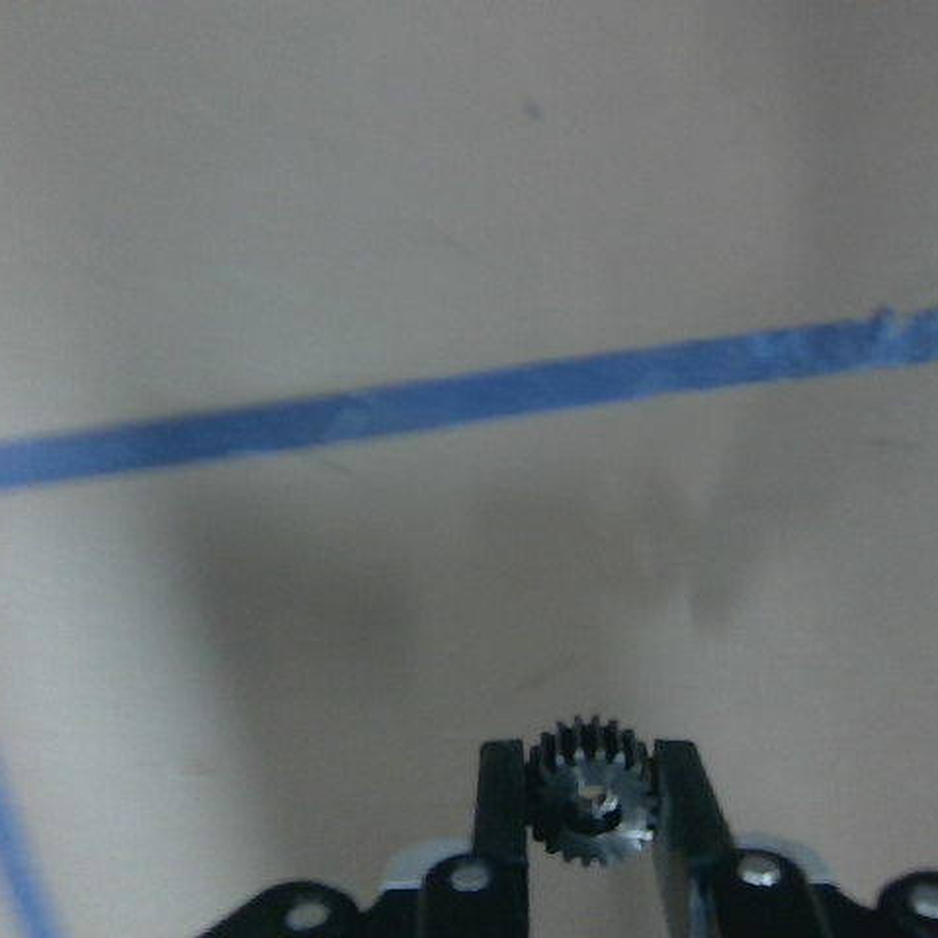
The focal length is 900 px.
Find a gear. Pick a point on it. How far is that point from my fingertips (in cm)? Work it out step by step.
Where the fingertips would meet: at (587, 796), depth ≈ 16.0 cm
Gear: at (593, 802), depth ≈ 15.7 cm
Forward = object depth − fingertip depth = 15.7 − 16.0 = -0.3 cm
Right of the fingertips ≈ 0.1 cm
Down from the fingertips ≈ 0.0 cm
Straight-line distance = √(forward² + right² + down²) = √((-0.3)² + 0.1² + 0.0²) = 0.3 cm
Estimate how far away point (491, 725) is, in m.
0.233
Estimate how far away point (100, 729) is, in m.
0.233
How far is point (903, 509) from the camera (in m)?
0.217
